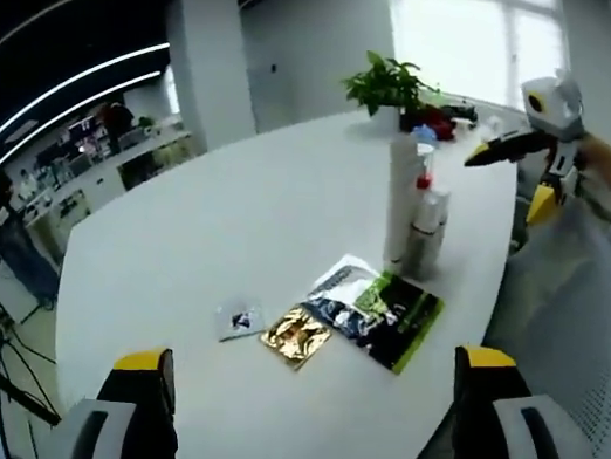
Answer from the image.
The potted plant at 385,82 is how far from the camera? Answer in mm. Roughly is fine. The camera is 888 millimetres from the potted plant at 385,82.
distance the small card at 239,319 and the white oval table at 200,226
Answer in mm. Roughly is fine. About 277 millimetres apart.
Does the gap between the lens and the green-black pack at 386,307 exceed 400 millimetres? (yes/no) no
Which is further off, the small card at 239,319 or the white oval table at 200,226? The white oval table is further.
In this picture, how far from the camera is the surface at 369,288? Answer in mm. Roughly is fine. The depth is 307 millimetres.
